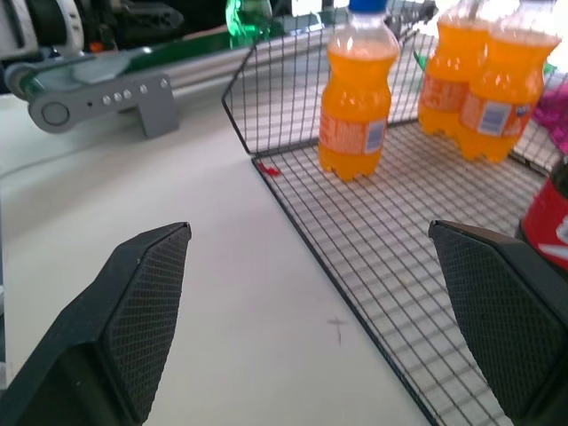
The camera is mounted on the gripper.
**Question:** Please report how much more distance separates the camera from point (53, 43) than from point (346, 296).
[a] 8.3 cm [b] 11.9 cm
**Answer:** a

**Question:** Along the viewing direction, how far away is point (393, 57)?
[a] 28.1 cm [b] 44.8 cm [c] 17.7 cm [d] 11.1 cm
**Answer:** a

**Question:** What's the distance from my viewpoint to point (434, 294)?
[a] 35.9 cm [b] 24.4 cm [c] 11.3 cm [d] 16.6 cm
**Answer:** b

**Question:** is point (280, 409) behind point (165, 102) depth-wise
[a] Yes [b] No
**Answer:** b

